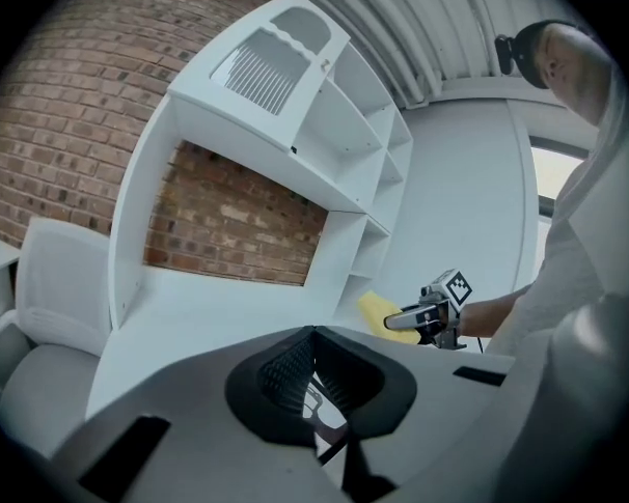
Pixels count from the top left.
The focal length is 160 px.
What's the depth to the cloth located at 377,311 in millimeters? Tell me briefly. The depth of the cloth located at 377,311 is 288 millimeters.
Tell which is farther away: point 176,322 or point 400,177. Answer in a sentence. In this photo, of point 176,322 and point 400,177, the more distant one is point 400,177.
What's the distance to point 288,190 from the camera position in millimeters? Tell me briefly. The range from the camera to point 288,190 is 697 millimeters.
i need the depth for point 409,173
Answer in millimeters. Tell me briefly. The range from the camera to point 409,173 is 1022 millimeters.
Quick one: depth of point 348,208 in millimeters? Tell me briefly. The photo places point 348,208 at a depth of 654 millimeters.
